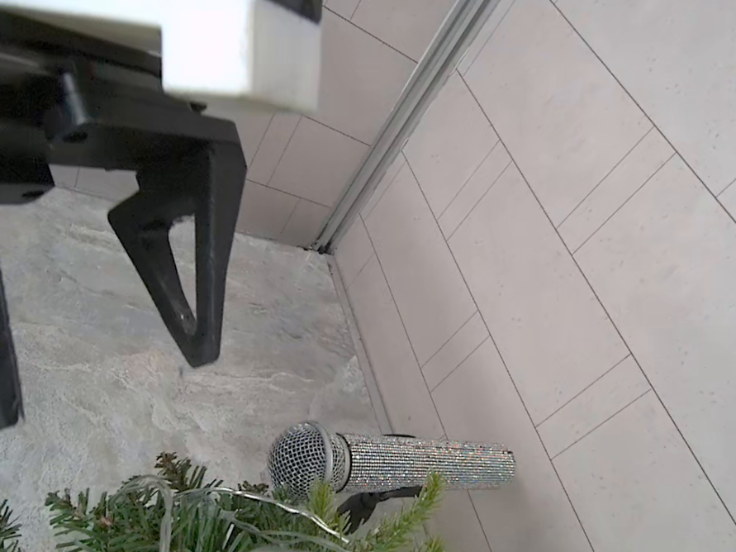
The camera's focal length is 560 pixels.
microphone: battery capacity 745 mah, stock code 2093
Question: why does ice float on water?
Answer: ice is less dense than liquid water because water expands as it freezes.

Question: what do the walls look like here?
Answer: they're pale panels with a pattern of thin dark lines, like tiles.

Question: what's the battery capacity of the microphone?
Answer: 745 mah

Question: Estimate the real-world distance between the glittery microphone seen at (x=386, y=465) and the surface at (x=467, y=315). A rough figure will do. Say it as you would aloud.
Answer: Thirty-four centimetres

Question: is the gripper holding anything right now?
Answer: no, there's nothing between the parts of the gripper that can be seen.

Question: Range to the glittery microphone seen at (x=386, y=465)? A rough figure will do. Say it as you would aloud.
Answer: Thirty-eight centimetres

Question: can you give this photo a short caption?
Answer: a robot gripper hovers near a sparkly microphone and some evergreen sprigs.

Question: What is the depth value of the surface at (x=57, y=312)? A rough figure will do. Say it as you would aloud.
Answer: Sixty-one centimetres

